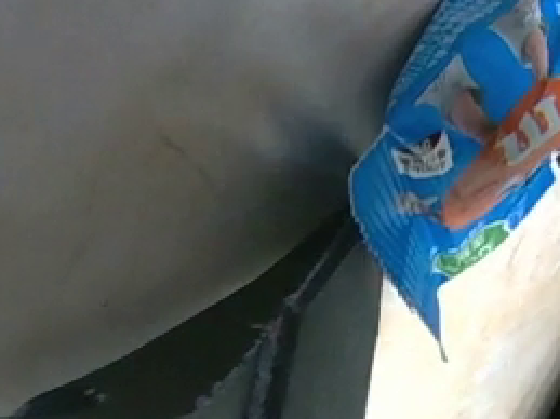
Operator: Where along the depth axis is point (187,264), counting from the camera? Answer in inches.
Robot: Around 5 inches.
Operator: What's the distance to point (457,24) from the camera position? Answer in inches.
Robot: Around 5 inches.
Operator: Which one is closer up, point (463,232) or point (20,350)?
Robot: Point (20,350).
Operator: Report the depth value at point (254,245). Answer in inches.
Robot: Around 5 inches.
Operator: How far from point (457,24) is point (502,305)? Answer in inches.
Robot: Around 5 inches.
